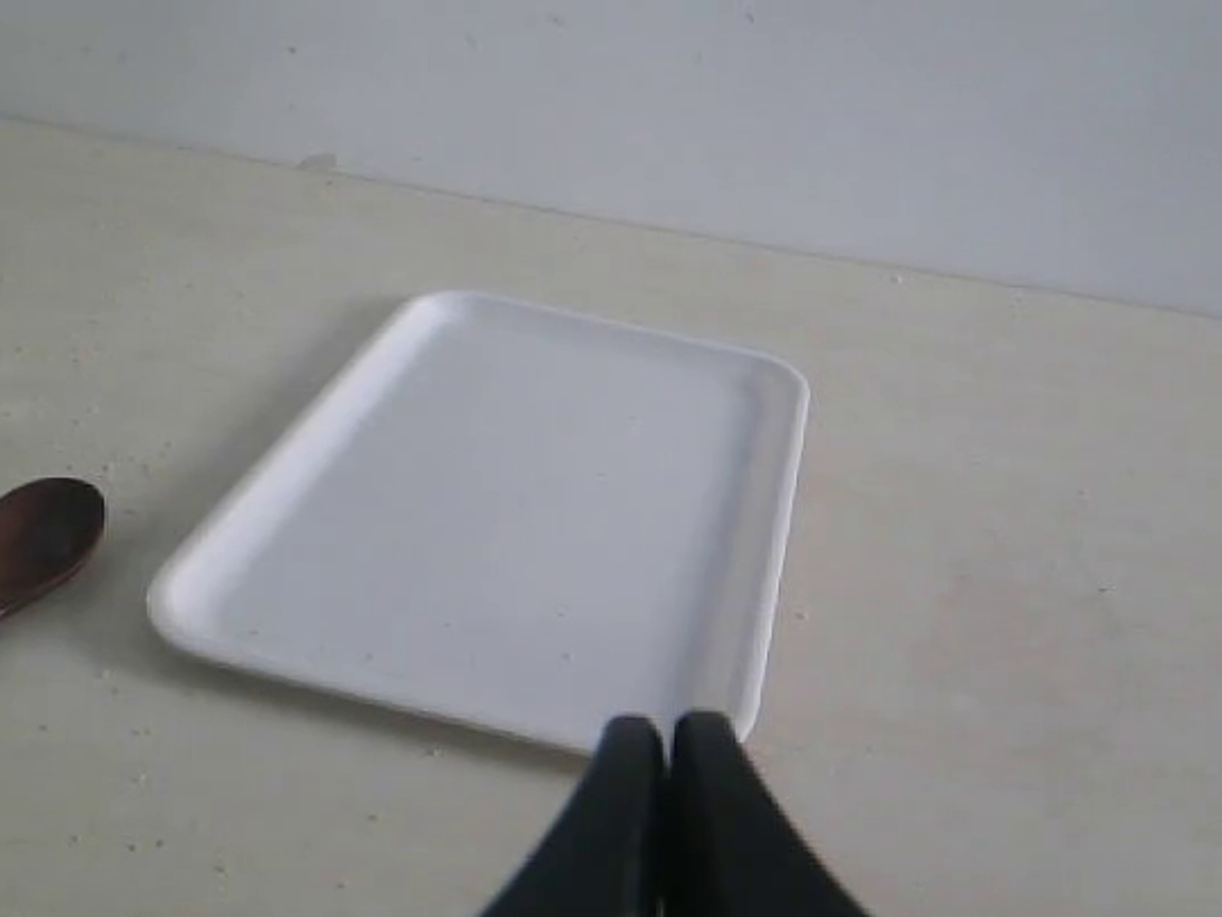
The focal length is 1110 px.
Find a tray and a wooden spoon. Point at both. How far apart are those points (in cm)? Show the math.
Tray: at (517, 526), depth: about 41.9 cm
Wooden spoon: at (35, 537), depth: about 37.0 cm
Difference in the image plane: about 15.1 cm
Depth difference = 41.9 - 37.0 = 4.9 cm
Distance = sqrt(difference in the image plane^2 + depth difference^2) = sqrt(15.1^2 + 4.9^2) = 15.9 cm
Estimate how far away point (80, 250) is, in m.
0.53
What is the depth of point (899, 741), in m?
0.36
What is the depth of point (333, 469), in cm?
42.9
